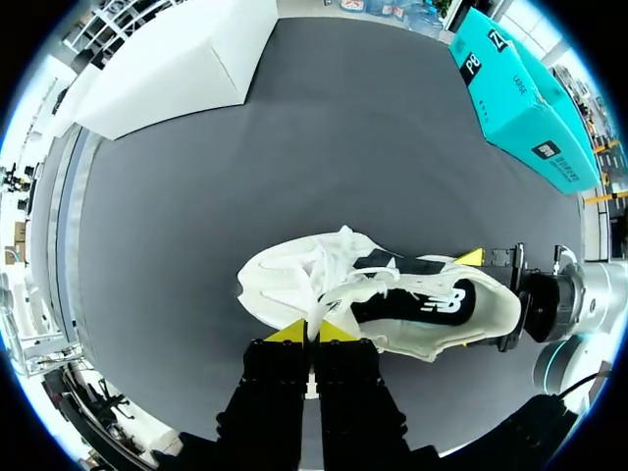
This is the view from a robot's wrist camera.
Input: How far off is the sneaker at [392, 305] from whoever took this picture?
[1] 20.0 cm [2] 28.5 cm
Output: 1
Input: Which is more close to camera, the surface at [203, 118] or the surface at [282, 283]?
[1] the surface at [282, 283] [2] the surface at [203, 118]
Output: 1
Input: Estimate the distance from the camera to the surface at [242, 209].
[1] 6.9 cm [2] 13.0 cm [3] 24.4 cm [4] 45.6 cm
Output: 3
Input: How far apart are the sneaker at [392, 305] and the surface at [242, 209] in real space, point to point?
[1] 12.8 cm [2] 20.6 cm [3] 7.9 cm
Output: 2
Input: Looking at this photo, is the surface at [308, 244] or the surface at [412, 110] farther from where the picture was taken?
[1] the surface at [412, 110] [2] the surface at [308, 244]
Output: 1
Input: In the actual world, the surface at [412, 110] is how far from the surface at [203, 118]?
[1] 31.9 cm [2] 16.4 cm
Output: 1
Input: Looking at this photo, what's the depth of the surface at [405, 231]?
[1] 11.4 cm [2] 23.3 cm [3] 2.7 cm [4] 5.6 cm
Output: 2
